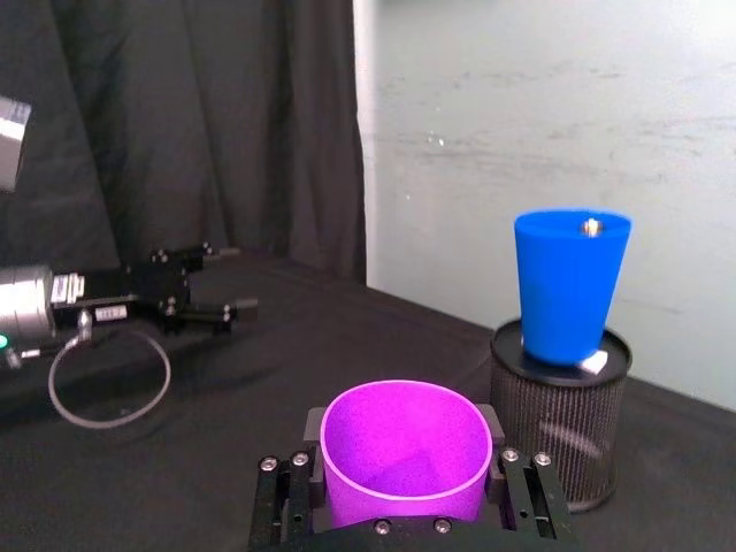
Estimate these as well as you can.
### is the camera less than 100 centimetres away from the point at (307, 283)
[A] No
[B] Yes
B

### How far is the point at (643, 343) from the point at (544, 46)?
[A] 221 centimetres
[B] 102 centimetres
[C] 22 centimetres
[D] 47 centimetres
D

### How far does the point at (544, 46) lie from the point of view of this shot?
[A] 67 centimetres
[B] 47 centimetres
A

